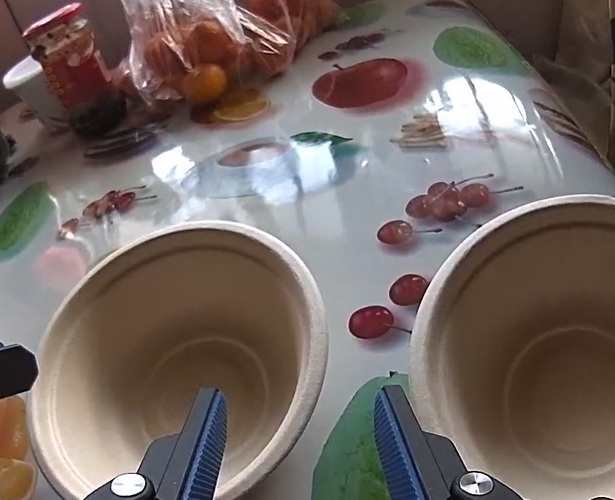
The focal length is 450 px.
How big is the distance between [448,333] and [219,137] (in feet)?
0.869

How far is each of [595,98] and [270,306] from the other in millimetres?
541

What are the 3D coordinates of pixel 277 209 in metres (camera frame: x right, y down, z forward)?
(-0.018, -0.025, 0.275)

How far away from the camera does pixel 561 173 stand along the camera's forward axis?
0.233 meters

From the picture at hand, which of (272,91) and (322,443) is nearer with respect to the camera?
(322,443)

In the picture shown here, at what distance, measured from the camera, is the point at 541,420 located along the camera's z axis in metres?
0.152

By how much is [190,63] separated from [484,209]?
0.936 feet

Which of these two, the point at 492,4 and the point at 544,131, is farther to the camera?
the point at 492,4

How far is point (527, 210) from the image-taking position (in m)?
0.158

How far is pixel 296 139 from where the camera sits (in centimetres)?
32.3

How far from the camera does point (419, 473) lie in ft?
0.261

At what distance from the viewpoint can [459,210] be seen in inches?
9.39

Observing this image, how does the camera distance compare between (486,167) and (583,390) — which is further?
(486,167)

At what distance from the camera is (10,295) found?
11.07 inches

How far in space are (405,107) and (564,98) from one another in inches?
13.96

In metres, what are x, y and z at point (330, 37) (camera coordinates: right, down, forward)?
(0.026, -0.232, 0.451)

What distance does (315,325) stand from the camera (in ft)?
0.492

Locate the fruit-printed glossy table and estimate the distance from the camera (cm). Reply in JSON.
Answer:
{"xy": [480, 108], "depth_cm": 29.3}
